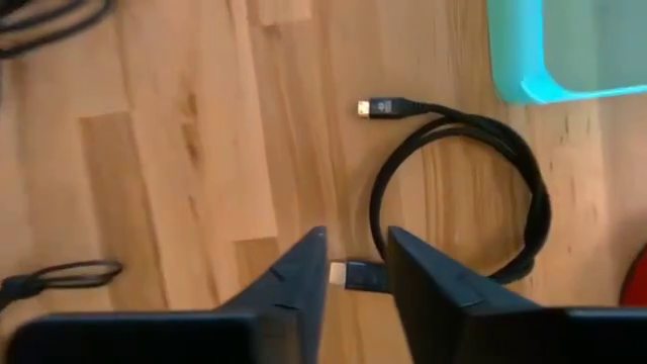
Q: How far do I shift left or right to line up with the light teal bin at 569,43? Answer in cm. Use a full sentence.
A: The side offset from the fingertips to the light teal bin at 569,43 works out to 14.7 cm right.
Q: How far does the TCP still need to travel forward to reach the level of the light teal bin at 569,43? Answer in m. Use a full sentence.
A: Looking down the gripper's axis, the fingertips are behind the light teal bin at 569,43 by 0.136 m.
